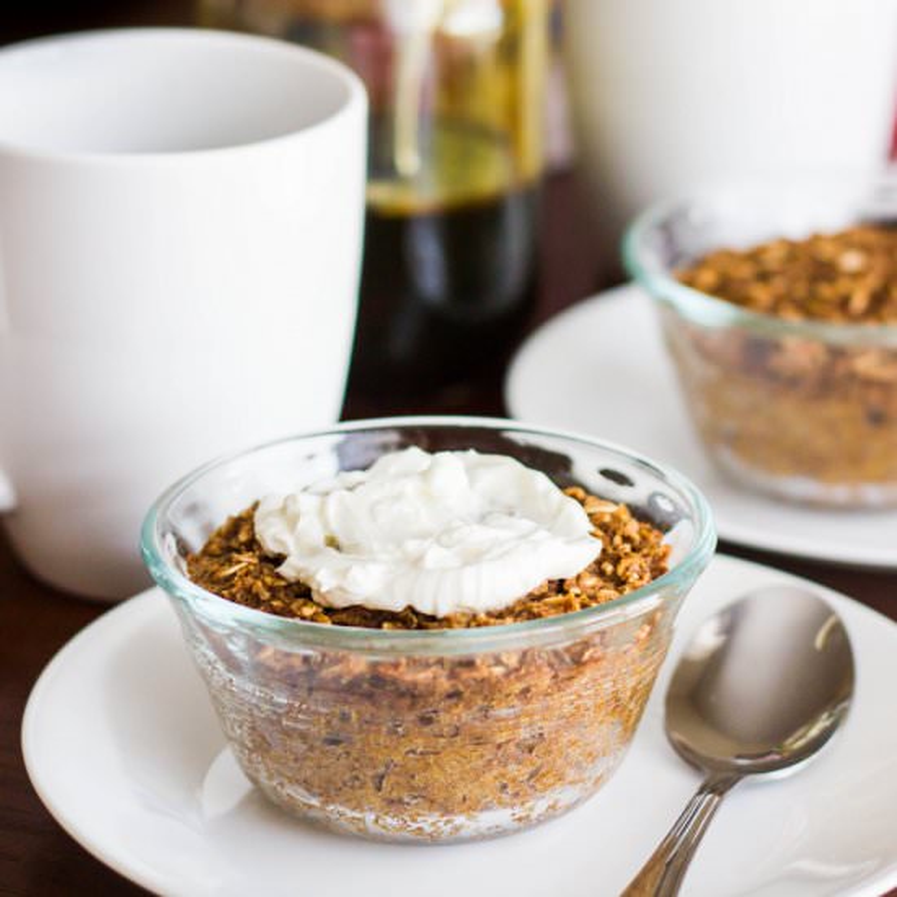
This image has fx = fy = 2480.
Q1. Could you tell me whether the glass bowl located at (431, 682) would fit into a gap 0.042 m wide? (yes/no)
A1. No.

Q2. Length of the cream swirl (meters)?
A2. 0.064 m.

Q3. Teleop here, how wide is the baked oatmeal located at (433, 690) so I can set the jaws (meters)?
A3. 0.082 m.

